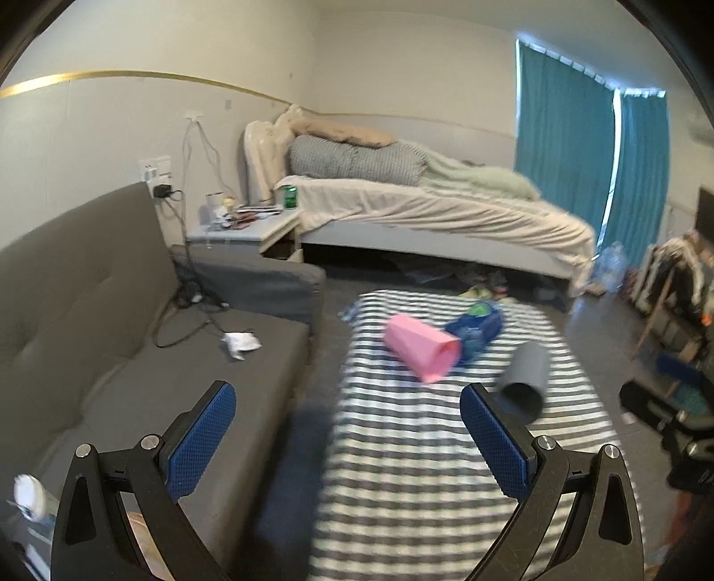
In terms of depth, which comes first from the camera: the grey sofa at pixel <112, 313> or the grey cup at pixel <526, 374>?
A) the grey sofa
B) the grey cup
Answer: B
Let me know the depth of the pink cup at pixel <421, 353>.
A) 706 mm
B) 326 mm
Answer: B
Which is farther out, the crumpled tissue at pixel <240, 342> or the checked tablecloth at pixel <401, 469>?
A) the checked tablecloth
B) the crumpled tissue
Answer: B
